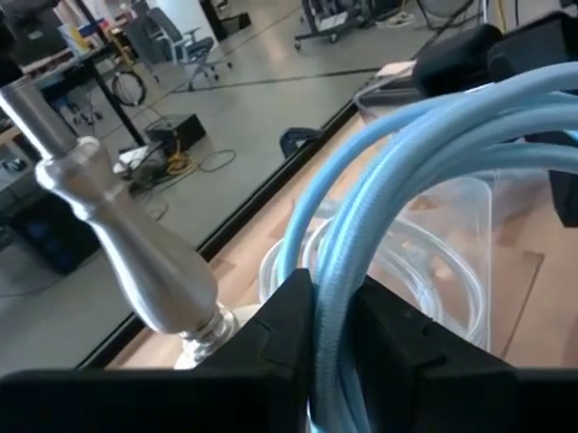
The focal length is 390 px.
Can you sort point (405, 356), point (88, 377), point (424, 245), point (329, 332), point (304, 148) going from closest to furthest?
point (88, 377)
point (405, 356)
point (329, 332)
point (424, 245)
point (304, 148)

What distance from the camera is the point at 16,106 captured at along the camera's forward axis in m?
0.190

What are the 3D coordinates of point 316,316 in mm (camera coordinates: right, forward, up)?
(6, 86, -22)

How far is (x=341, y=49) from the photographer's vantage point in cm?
412.0

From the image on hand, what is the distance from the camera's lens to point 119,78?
3.592 metres

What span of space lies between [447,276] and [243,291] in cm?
22.9

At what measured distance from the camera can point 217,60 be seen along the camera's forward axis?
5098 millimetres

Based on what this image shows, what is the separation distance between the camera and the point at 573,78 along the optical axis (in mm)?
92

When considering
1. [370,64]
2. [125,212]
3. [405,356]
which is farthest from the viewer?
[370,64]

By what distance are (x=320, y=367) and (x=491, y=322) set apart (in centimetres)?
27.9

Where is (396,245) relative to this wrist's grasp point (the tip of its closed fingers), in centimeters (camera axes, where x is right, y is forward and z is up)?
(8.2, 22.7, -0.5)

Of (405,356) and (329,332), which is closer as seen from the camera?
(405,356)

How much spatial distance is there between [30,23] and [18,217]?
1309 millimetres

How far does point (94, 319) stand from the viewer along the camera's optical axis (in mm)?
1988

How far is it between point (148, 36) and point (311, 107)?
8.729 ft

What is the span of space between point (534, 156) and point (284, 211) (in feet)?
1.475

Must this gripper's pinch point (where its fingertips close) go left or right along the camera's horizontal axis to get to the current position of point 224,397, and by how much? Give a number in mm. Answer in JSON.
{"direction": "left", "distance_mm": 18}

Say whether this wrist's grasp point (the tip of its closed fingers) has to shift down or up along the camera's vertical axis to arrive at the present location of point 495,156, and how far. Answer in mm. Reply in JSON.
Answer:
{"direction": "up", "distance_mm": 36}

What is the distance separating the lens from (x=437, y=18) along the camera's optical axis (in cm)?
384.2

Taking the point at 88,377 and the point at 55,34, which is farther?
the point at 55,34

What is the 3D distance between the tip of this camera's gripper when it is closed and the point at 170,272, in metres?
0.170

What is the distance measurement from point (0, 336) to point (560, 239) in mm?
2684

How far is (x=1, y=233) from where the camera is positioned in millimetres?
2662

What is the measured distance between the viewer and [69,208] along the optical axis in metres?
2.414

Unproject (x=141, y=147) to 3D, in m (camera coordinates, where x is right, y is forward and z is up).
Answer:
(-1.245, 3.320, 0.585)

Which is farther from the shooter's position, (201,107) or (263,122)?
(201,107)

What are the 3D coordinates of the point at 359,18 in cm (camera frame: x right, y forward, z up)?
(79.9, 439.5, 223.6)
